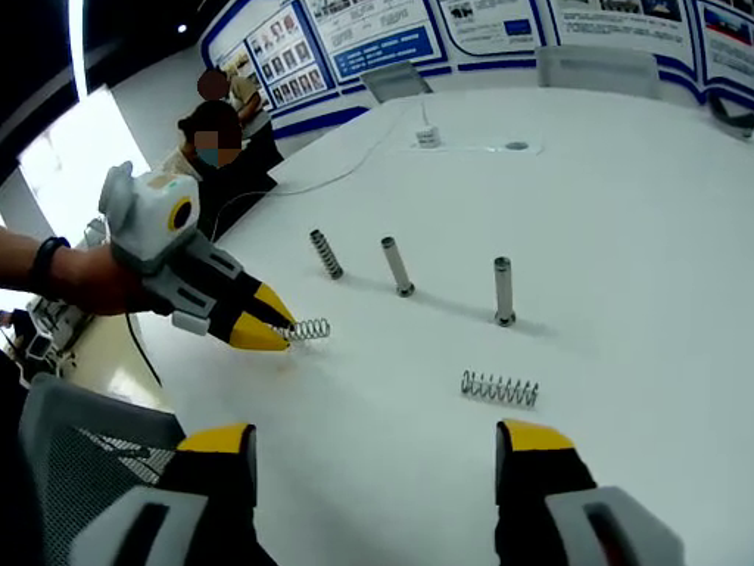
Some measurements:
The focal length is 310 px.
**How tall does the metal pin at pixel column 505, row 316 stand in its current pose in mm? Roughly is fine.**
56

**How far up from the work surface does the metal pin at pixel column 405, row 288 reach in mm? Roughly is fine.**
56

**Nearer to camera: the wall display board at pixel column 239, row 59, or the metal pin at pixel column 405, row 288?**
metal pin

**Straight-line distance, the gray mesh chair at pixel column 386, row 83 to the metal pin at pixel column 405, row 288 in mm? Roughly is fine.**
1557

